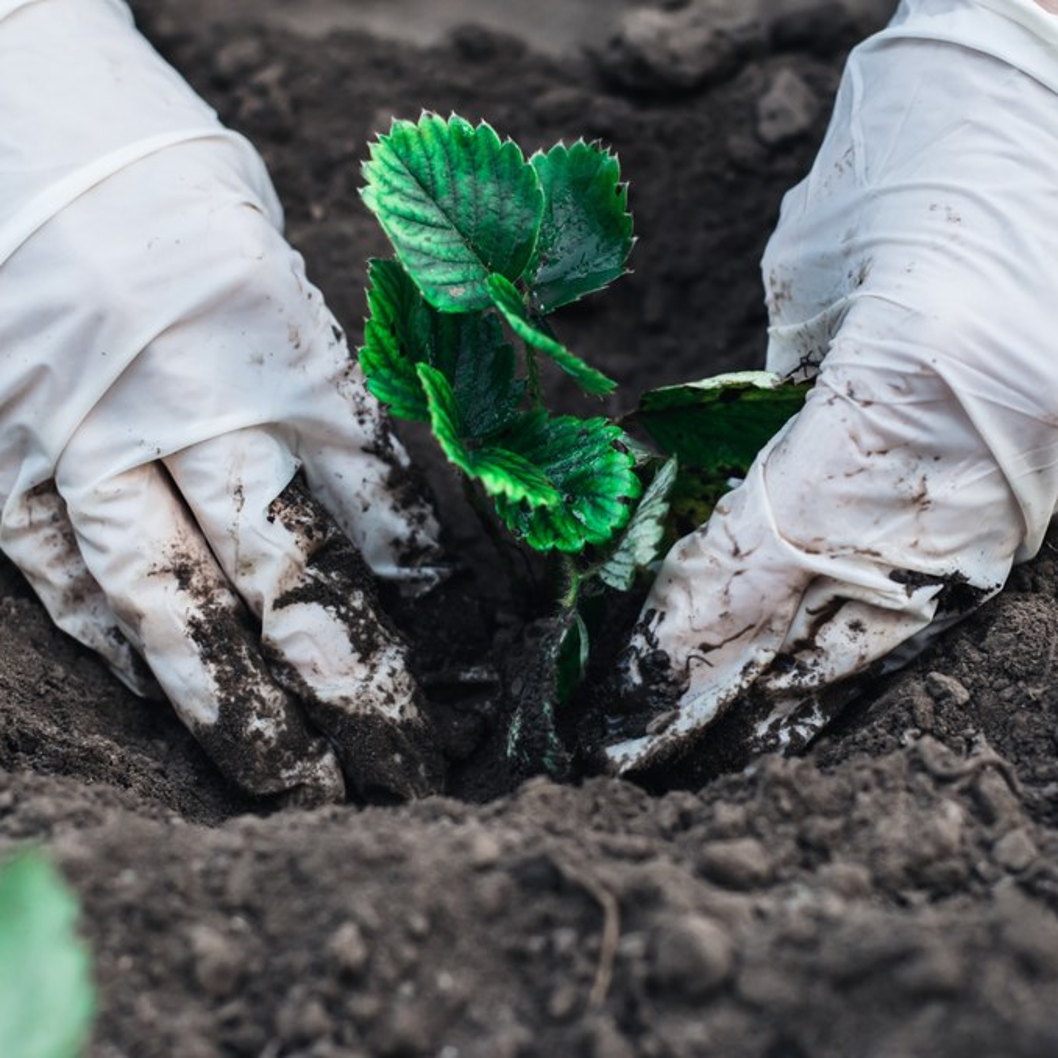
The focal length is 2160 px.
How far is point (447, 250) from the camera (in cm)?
44.7
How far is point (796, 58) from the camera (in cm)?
62.3
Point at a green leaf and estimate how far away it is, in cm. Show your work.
Pixel: (453, 206)
Edges: (408, 122), (489, 305)
Apparent span = sqrt((489 - 408)^2 + (305 - 122)^2) = 200 px
Physical span ≈ 4.1 cm
Distance = focal length * physical span / apparent span = 2160 * 4.1 / 200 = 44.3 cm
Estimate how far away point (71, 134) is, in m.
0.479
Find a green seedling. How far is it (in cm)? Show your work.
Pixel: (498, 353)
Edges: (431, 114), (556, 766)
Apparent span = sqrt((556 - 431)^2 + (766 - 114)^2) = 664 px
Physical span ≈ 13.9 cm
Distance = focal length * physical span / apparent span = 2160 * 13.9 / 664 = 45.2 cm
